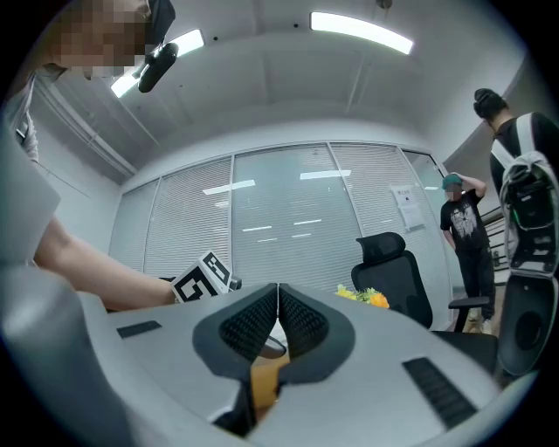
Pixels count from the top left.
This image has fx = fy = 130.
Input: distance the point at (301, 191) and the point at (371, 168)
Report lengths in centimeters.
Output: Around 85.5 cm.
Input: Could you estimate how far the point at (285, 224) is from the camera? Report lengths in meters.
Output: I'd say 1.061 m.
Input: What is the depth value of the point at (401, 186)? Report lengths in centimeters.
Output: It's about 112.7 cm away.
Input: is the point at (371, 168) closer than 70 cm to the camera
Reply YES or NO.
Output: NO
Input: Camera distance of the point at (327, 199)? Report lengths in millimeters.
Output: It's roughly 1119 mm from the lens.
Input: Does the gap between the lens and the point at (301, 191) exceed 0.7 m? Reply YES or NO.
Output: YES
